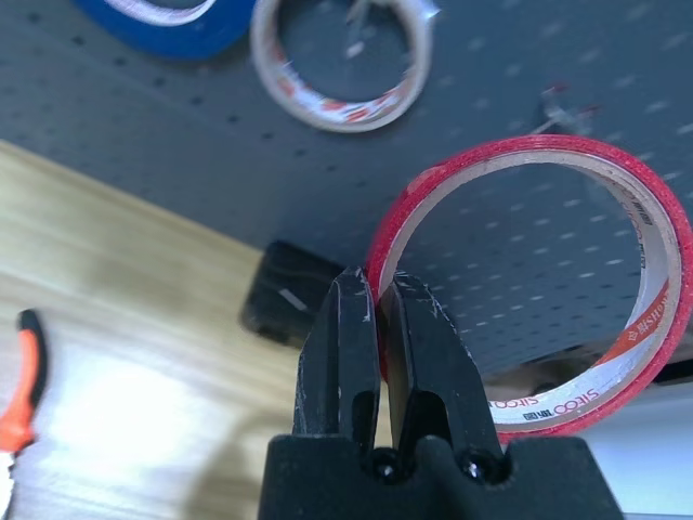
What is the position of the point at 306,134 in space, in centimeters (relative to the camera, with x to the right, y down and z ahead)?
(-2.1, -8.2, 27.8)

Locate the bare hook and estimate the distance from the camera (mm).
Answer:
[563,113], 233 mm

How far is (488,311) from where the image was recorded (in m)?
0.411

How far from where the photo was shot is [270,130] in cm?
28.2

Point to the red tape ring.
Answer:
(543, 282)

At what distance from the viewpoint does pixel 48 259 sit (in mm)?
333

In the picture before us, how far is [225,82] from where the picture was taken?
258 millimetres

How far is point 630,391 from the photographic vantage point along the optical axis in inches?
5.28

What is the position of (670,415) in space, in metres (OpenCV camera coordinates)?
(0.391, 0.181, 0.496)

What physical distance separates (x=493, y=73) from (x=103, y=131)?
0.272m

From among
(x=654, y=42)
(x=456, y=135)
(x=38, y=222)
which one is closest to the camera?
(x=654, y=42)

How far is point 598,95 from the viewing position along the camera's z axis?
0.223 meters

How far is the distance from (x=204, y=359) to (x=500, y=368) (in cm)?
34.9

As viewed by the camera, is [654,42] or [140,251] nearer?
[654,42]

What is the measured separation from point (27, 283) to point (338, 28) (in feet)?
0.953

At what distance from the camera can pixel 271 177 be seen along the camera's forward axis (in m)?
0.320

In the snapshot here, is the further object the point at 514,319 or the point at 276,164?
the point at 514,319

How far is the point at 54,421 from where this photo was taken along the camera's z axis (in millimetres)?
289

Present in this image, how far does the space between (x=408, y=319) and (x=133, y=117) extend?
0.276m
